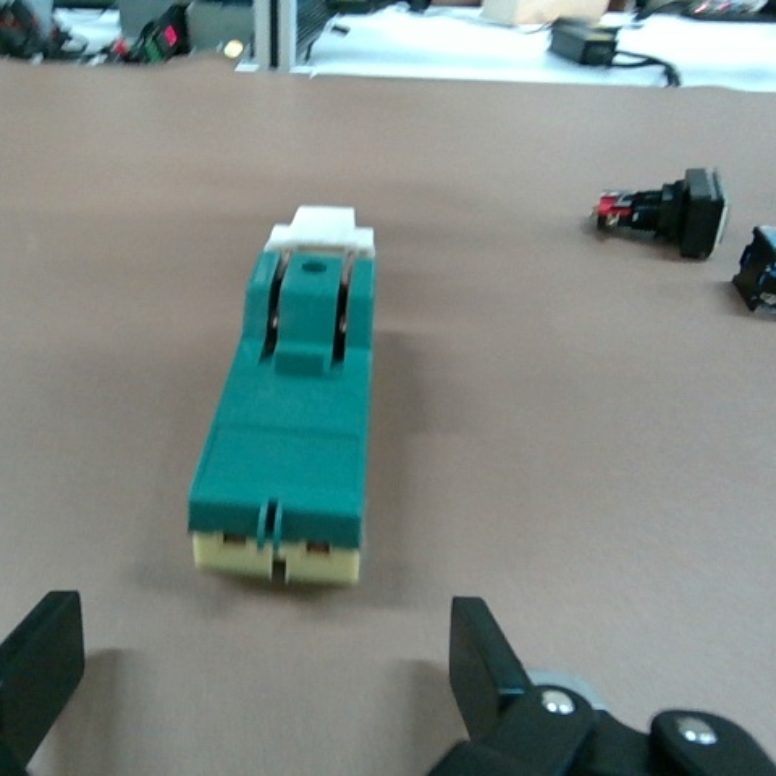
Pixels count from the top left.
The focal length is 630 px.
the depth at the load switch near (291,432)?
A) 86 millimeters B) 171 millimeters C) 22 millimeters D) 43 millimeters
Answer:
B
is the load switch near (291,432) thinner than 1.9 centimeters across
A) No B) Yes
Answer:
A
